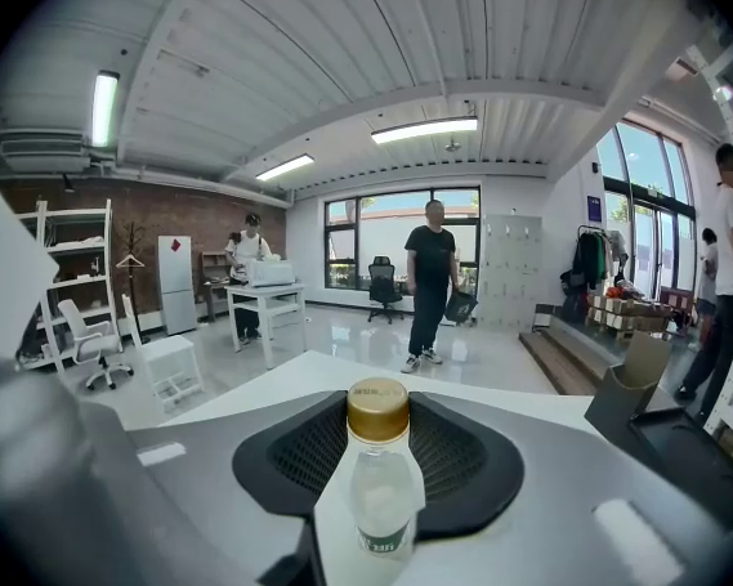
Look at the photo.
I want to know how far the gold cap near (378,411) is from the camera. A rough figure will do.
9 centimeters
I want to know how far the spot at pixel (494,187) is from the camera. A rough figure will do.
274 centimeters
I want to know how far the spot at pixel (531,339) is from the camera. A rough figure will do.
197 centimeters
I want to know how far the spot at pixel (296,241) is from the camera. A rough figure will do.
477 centimeters
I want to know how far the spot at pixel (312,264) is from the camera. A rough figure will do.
468 centimeters
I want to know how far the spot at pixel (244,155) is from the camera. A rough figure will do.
251 centimeters
